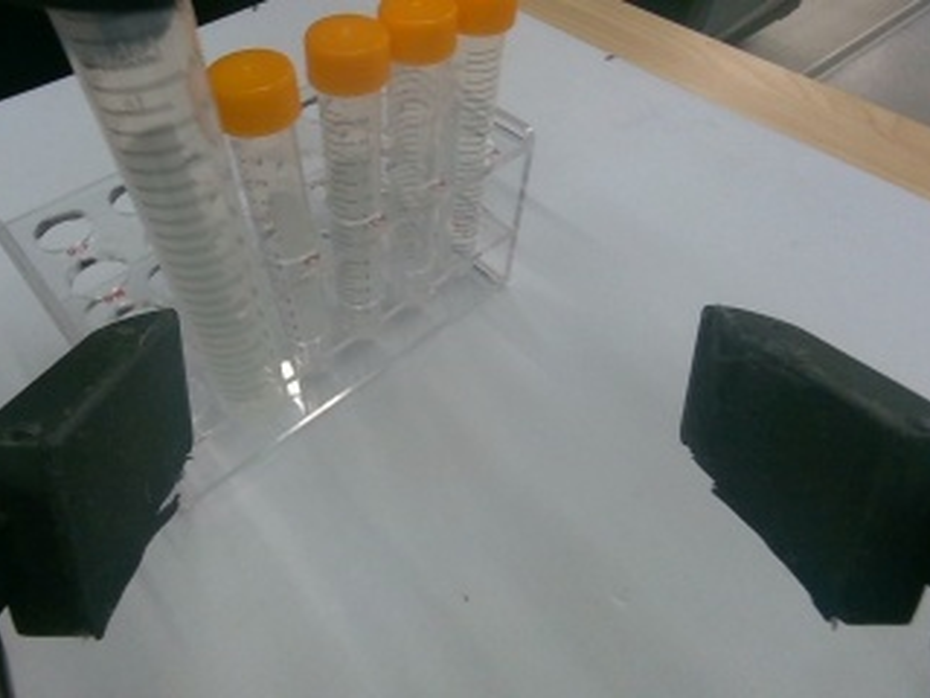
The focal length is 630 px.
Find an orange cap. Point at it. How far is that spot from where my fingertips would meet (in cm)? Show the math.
Where the fingertips would meet: pixel (441, 385), depth ≈ 11.2 cm
Orange cap: pixel (347, 36), depth ≈ 15.0 cm
Forward = object depth - fingertip depth = 15.0 - 11.2 = 3.8 cm
Right of the fingertips ≈ -1.9 cm
Down from the fingertips ≈ -8.1 cm
Straight-line distance = √(forward² + right² + down²) = √(3.8² + (-1.9)² + (-8.1)²) = 9.1 cm
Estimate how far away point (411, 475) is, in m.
0.212
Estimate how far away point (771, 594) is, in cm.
18.6
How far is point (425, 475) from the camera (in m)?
0.212
